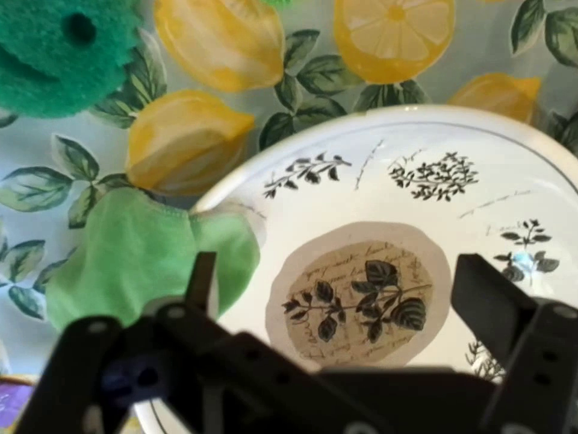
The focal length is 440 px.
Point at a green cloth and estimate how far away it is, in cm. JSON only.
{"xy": [126, 269], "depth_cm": 22.7}
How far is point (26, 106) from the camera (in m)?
0.231
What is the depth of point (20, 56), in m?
0.221
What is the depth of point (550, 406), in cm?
7.6
